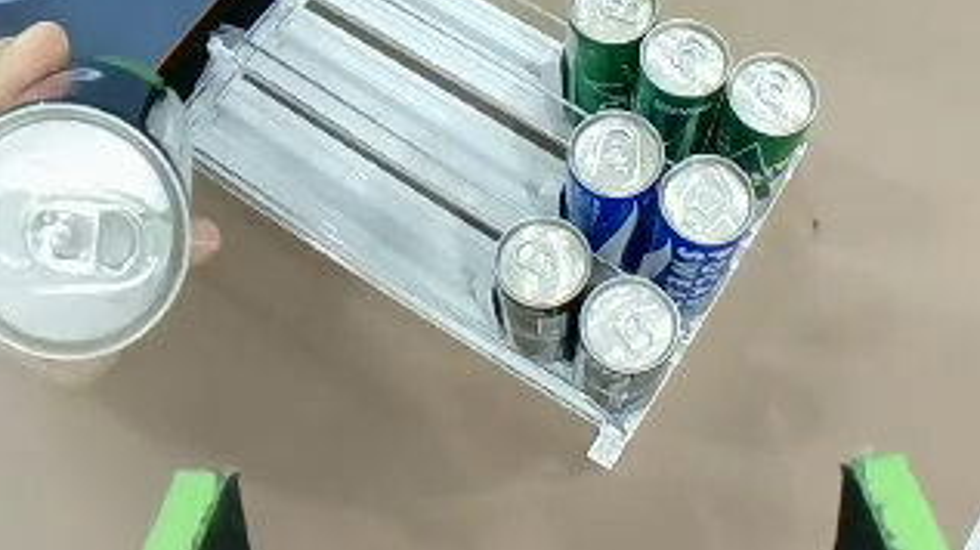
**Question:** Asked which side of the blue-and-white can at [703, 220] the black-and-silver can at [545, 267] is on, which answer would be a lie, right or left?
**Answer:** Right.

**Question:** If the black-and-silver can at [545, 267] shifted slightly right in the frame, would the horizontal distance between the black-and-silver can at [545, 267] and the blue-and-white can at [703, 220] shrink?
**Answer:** Yes.

